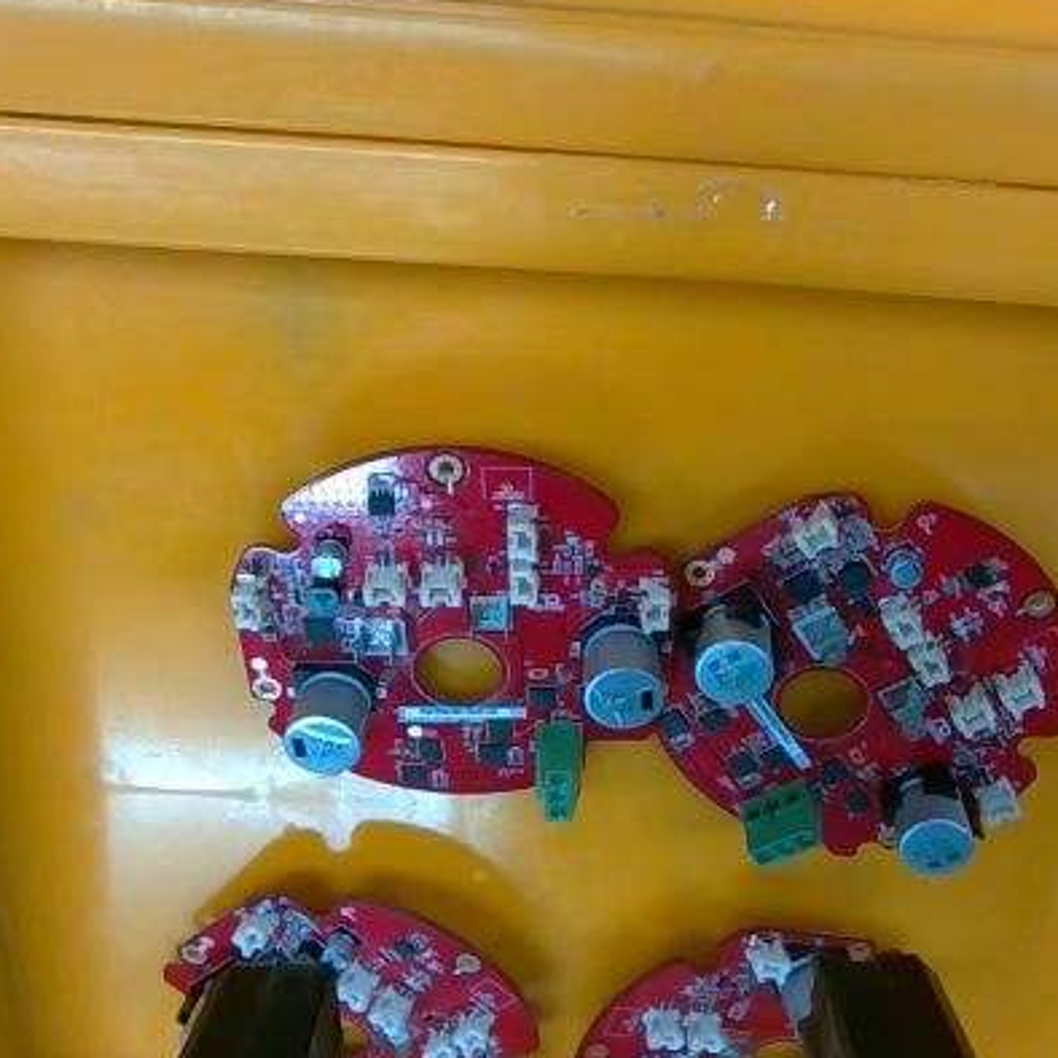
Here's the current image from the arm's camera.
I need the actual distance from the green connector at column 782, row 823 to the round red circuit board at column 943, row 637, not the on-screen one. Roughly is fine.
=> 5 centimetres
